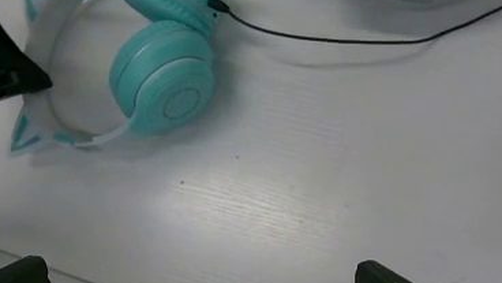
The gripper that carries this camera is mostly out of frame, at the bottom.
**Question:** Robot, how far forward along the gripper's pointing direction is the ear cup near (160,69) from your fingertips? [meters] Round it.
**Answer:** 0.25 meters

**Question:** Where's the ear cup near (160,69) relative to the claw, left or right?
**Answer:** Left

